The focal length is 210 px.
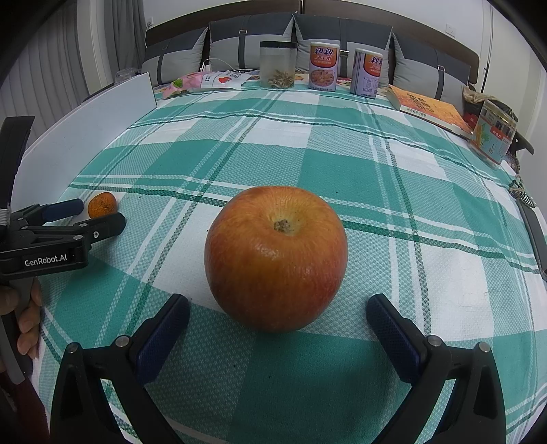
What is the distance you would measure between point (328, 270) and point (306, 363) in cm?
5.3

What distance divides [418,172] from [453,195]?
50 millimetres

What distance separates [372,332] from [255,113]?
0.303 m

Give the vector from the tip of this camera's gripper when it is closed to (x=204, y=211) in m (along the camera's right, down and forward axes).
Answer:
(-0.056, -0.055, 0.025)

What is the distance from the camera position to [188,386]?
0.081m

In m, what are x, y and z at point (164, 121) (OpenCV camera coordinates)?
(-0.199, -0.202, 0.296)

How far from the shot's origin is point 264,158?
0.196 m

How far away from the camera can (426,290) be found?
110 mm

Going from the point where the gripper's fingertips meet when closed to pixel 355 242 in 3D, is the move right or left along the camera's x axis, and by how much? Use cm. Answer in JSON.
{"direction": "right", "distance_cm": 5.2}

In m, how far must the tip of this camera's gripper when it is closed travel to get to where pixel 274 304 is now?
0.059

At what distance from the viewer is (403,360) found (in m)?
0.062

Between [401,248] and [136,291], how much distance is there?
0.604 feet

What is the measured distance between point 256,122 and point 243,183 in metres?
0.133

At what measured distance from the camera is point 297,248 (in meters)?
0.073

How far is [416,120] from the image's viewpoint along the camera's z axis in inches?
12.00

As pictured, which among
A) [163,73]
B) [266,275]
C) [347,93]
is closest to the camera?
[266,275]

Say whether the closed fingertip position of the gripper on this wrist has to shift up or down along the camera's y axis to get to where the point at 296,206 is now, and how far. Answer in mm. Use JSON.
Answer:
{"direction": "up", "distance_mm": 48}

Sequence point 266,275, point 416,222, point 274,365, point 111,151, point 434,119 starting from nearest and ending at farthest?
1. point 266,275
2. point 274,365
3. point 416,222
4. point 111,151
5. point 434,119

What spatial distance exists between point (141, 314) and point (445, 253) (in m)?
0.220

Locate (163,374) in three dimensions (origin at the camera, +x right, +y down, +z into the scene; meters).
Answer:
(-0.061, 0.075, 0.083)

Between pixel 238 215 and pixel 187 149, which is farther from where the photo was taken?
pixel 187 149

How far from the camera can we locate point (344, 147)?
0.694 ft

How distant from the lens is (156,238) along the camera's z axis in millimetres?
139

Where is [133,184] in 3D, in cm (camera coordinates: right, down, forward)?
(-15.3, -5.4, 18.3)

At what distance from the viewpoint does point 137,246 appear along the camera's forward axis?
13.4cm

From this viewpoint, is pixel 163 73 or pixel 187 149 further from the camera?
pixel 163 73

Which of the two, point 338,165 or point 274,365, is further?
point 338,165
